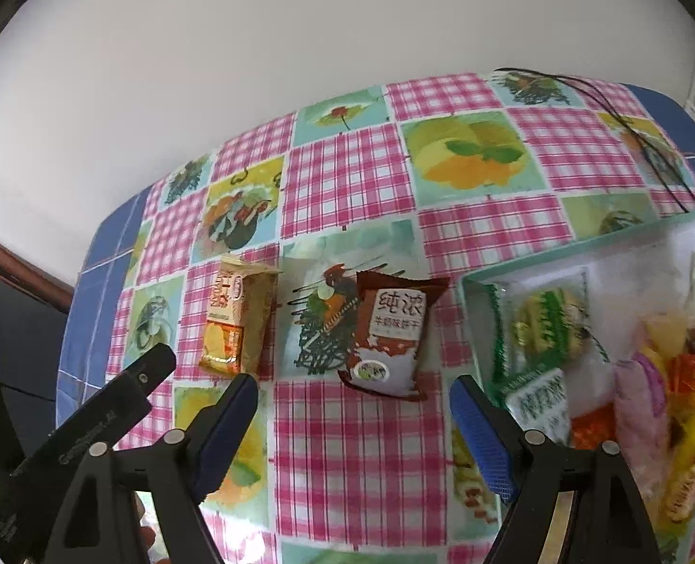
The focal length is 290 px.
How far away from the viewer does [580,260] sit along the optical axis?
15.8 cm

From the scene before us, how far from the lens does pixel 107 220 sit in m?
0.496

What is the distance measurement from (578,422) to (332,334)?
178mm

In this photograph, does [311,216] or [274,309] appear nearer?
[274,309]

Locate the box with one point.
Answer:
[585, 252]

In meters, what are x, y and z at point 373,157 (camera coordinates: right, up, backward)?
(0.024, 0.120, -0.263)

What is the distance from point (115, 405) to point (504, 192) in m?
0.285

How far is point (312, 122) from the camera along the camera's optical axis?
0.321m

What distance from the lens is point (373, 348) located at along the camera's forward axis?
17.0cm

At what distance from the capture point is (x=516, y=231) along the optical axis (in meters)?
0.195

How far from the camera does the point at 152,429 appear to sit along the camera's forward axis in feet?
0.750

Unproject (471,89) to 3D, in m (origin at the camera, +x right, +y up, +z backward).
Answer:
(0.143, 0.226, -0.266)

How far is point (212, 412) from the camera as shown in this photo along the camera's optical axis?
0.081 m

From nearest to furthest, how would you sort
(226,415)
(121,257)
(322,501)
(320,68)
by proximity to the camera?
(226,415) → (322,501) → (320,68) → (121,257)

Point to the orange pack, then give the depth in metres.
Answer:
(234,316), 0.201 metres

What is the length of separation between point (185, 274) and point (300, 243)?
0.483 feet

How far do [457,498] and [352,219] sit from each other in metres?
0.225

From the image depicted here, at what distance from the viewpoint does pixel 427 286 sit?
182 mm

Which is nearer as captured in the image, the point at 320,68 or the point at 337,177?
the point at 337,177
